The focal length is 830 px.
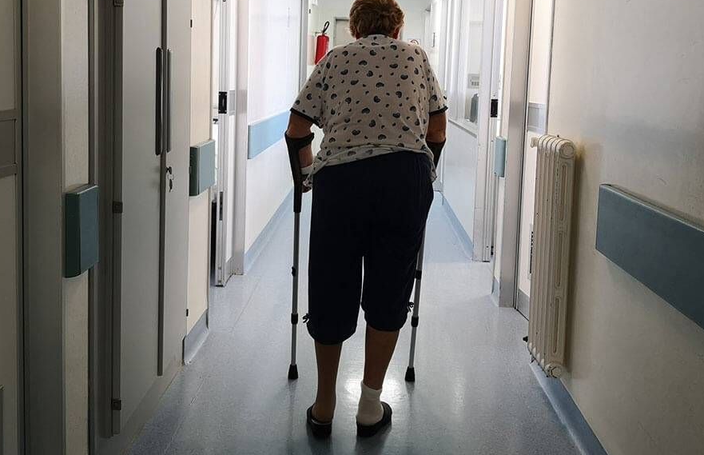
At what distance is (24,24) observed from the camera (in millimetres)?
1996

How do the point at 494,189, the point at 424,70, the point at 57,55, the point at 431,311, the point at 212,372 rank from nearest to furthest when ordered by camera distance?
the point at 57,55 → the point at 424,70 → the point at 212,372 → the point at 431,311 → the point at 494,189

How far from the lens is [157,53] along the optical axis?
286 cm

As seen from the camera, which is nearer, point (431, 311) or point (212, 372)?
point (212, 372)

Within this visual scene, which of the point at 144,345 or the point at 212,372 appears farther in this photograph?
the point at 212,372

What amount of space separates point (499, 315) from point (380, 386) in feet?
6.00

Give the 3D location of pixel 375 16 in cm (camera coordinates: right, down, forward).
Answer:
(8, -75, 294)

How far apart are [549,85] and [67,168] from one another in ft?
7.51

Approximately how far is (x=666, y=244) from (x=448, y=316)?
2594 mm

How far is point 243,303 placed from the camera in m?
4.79

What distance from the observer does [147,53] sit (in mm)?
2731

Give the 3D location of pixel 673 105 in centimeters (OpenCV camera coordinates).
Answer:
(87, -33, 227)

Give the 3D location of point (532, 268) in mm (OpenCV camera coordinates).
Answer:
(765, 172, 3547)

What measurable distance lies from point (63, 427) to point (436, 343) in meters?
2.34

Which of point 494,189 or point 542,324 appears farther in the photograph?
point 494,189

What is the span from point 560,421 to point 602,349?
510mm

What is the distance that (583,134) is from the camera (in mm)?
3163

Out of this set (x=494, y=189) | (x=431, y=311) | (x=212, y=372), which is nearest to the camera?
(x=212, y=372)

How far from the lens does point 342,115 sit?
2790mm

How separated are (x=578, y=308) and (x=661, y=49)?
118cm

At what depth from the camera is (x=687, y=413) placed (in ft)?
6.97

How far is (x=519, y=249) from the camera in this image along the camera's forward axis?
16.2ft

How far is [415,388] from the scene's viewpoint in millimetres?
3572
